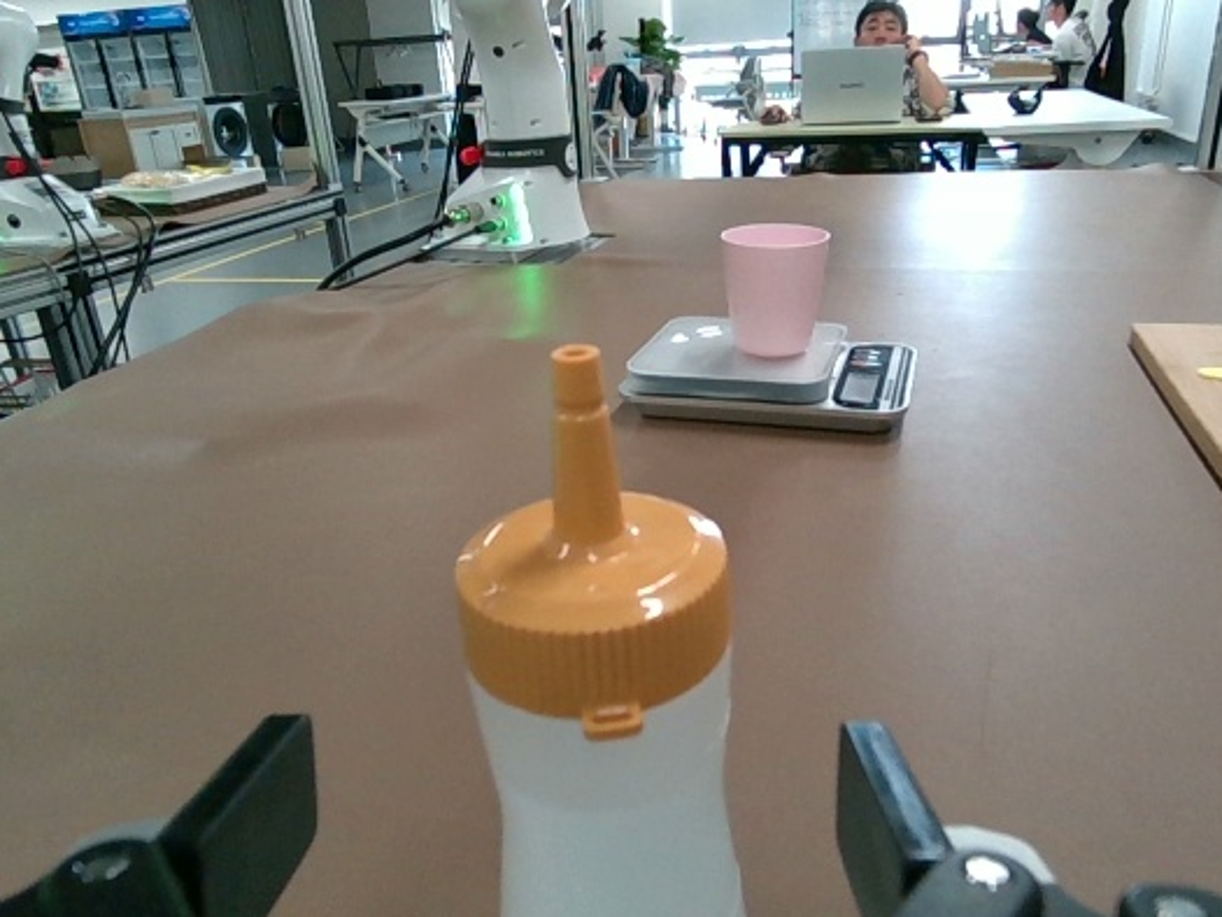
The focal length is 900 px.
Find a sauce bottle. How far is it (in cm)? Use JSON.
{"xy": [604, 778], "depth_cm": 16.2}
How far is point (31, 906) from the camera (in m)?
0.101
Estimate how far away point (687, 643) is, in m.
0.160
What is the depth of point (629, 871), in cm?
17.4
